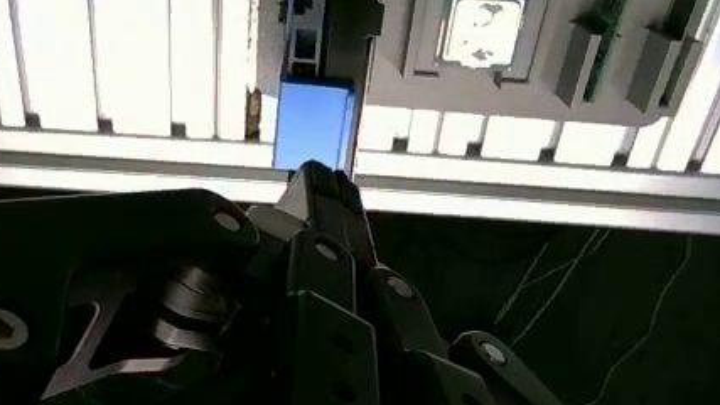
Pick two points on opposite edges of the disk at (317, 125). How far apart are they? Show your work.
Actual span ≈ 2.1 cm
Edges: (277, 122), (351, 128)
Span in pixels = sqrt((351 - 277)^2 + (128 - 122)^2) = 74 px
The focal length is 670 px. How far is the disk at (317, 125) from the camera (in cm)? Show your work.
Depth = focal length * actual span / span in pixels = 670 * 2.1 / 74 = 19.0 cm
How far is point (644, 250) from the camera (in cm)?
136.1
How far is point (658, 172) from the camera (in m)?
0.36
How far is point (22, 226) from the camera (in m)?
0.09
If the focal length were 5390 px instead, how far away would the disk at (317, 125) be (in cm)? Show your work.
Depth = focal length * actual span / span in pixels = 5390 * 2.1 / 74 = 153.0 cm
